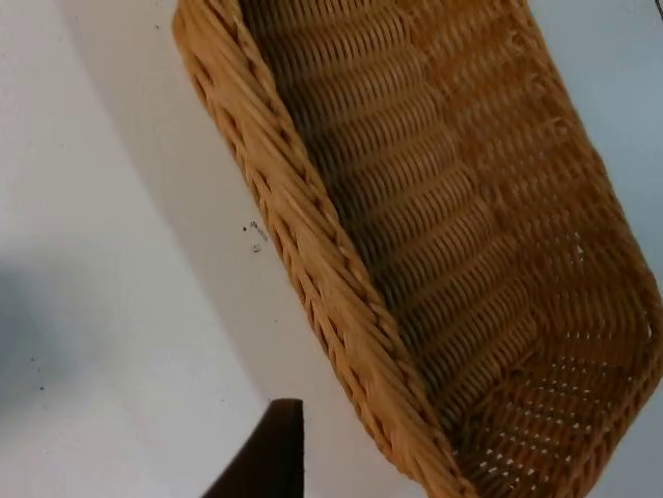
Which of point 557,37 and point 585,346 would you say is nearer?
point 585,346

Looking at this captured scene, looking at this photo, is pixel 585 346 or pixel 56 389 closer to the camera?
pixel 56 389

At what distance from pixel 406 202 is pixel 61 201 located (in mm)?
180

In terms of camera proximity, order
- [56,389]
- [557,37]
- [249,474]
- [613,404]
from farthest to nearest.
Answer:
1. [557,37]
2. [613,404]
3. [56,389]
4. [249,474]

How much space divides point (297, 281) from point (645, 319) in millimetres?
208

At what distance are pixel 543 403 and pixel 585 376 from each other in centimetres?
3.2

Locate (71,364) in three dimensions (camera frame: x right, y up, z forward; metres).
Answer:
(-0.096, -0.043, 0.237)

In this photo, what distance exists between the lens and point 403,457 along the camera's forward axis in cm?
25.5

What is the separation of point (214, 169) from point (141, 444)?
125mm

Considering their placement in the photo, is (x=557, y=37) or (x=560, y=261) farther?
(x=557, y=37)

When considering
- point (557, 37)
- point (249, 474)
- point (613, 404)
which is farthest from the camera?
point (557, 37)

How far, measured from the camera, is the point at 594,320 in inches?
14.78

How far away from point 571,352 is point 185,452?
231mm

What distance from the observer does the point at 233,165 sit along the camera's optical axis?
303 mm

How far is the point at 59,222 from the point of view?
0.816 ft

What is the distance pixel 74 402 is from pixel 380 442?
0.12 metres

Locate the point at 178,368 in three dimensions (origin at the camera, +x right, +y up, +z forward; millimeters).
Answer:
(-62, -49, 260)

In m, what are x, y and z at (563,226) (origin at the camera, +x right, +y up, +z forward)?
(0.137, 0.013, 0.378)

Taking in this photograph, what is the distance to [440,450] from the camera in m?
0.25

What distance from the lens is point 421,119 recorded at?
378 millimetres

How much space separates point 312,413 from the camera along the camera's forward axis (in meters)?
0.29

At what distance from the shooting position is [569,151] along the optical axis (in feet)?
1.19

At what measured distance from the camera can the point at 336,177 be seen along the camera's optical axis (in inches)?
13.01
